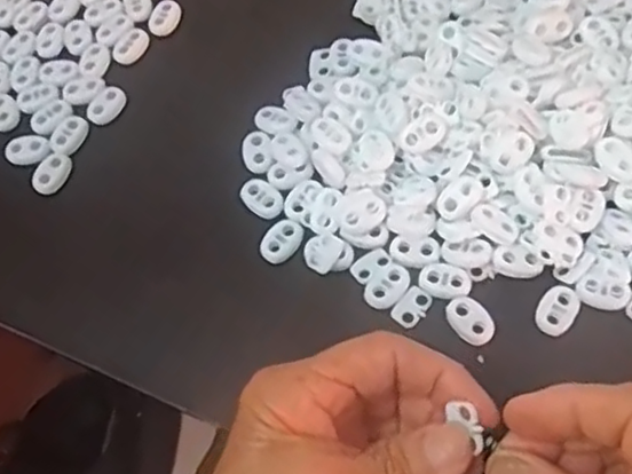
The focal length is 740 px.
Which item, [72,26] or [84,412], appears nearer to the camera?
[72,26]

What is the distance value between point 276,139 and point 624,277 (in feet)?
0.558

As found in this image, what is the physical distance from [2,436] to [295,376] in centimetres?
95.2

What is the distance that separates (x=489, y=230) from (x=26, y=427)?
37.11 inches

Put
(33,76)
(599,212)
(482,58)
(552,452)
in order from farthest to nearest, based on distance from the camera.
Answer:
(33,76)
(482,58)
(599,212)
(552,452)

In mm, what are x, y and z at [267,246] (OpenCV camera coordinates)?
(-22, 4, 338)

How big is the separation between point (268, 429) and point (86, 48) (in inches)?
10.11

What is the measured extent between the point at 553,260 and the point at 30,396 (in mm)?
940

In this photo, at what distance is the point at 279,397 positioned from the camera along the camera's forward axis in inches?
9.57

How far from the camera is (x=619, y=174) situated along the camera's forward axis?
0.323m

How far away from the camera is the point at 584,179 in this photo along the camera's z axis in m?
0.326

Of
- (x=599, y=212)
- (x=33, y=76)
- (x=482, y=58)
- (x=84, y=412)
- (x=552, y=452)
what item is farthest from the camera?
(x=84, y=412)

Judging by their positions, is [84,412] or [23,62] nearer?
[23,62]

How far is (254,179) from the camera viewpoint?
1.158 feet

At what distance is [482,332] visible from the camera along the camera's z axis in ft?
1.023

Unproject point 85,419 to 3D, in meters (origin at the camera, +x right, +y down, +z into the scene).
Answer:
(-0.348, 0.275, 1.115)

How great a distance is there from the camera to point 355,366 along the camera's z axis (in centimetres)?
24.9

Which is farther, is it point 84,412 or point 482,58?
point 84,412

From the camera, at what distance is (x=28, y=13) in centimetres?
41.7

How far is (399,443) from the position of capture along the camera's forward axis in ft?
0.814

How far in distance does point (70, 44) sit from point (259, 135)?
0.416ft

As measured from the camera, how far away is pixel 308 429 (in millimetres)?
239

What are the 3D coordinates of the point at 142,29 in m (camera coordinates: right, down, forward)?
(-0.096, -0.115, 0.406)
